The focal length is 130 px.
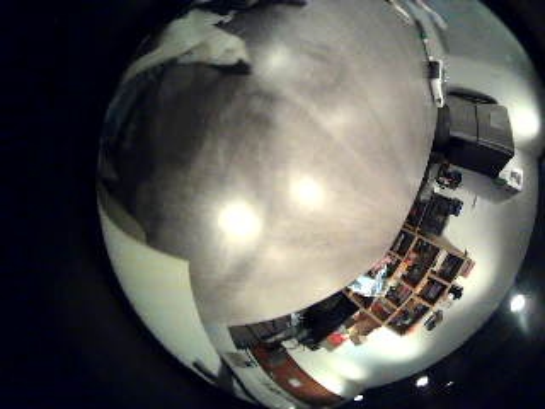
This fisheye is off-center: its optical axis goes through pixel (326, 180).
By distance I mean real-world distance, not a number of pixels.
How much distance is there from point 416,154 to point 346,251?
31.2 centimetres

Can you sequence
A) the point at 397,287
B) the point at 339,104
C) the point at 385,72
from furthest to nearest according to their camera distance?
the point at 397,287 > the point at 385,72 > the point at 339,104

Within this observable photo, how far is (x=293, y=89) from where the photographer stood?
8.1 centimetres

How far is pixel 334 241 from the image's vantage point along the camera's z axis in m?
0.168

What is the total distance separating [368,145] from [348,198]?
0.072m

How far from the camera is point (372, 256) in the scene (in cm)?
31.6

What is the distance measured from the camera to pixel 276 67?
6.7 cm

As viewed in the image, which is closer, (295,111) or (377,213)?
(295,111)

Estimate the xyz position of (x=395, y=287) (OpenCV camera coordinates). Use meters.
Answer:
(1.003, 1.560, 1.357)

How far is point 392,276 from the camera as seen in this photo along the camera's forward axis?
1.418 m

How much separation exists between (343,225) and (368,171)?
8.3 centimetres

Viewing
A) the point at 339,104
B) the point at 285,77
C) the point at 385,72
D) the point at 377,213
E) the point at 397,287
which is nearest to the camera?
the point at 285,77

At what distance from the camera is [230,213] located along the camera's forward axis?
7.8 cm

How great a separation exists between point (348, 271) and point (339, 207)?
198 mm

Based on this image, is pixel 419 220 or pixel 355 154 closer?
pixel 355 154

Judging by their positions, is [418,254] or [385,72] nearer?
[385,72]

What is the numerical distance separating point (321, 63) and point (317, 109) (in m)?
0.043

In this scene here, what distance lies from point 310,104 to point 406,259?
205.2cm

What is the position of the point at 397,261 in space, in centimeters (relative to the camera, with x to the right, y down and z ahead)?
(109.1, 126.0, 160.6)

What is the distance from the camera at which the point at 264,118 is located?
7.6 cm

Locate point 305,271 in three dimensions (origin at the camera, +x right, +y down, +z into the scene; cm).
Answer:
(-2.9, 12.6, 15.1)

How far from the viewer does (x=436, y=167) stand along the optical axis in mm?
1637

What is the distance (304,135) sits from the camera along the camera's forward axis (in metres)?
0.098
